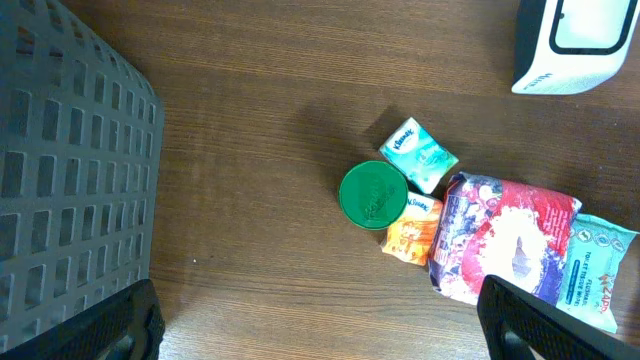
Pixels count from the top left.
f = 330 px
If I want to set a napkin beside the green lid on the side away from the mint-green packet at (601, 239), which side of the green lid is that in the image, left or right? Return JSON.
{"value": "left"}
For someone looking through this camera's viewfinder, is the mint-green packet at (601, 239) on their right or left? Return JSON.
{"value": "right"}
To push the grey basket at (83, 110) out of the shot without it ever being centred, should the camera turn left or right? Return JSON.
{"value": "right"}
